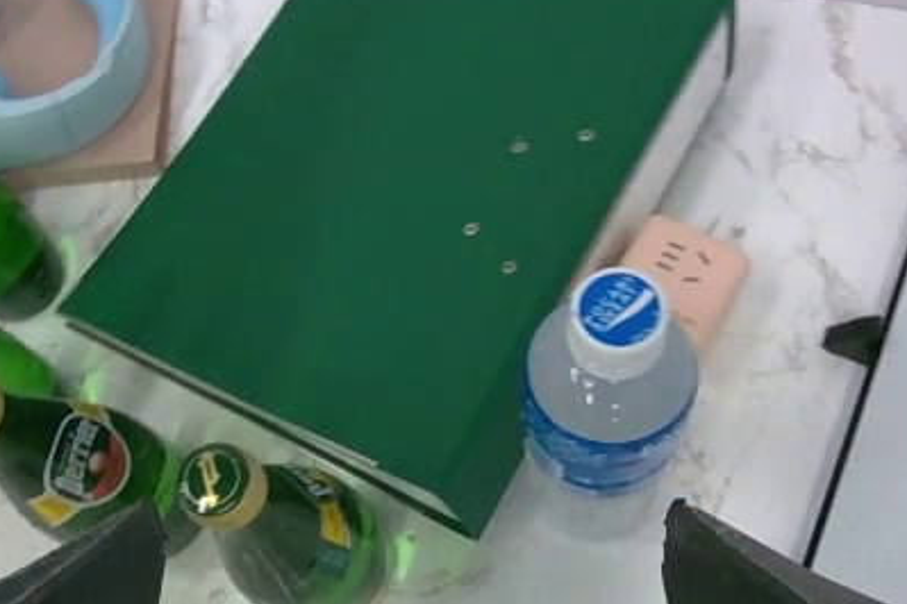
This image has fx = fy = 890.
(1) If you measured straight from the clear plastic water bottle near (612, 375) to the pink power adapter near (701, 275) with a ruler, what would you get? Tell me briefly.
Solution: My estimate is 177 millimetres.
